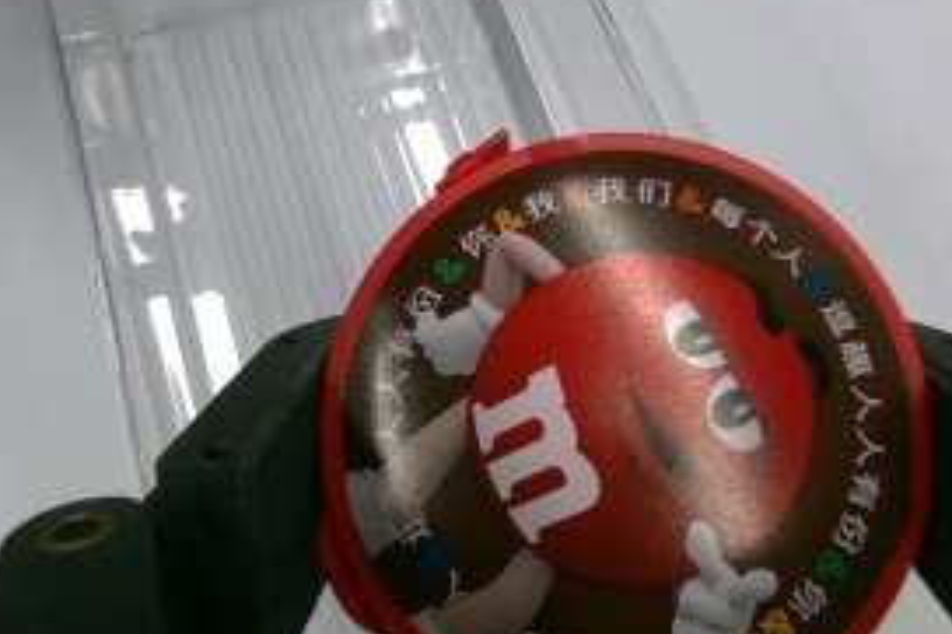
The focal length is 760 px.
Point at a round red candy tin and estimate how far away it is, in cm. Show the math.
Pixel: (621, 429)
Opposite edges: (323, 432), (925, 432)
Size in pixels = 925 - 323 = 602 px
Real size ≈ 6.4 cm
Distance = focal length × real size / size in pixels = 760 × 6.4 / 602 = 8.1 cm
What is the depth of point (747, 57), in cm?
32.8
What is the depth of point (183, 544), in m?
0.066
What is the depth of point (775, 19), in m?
0.337
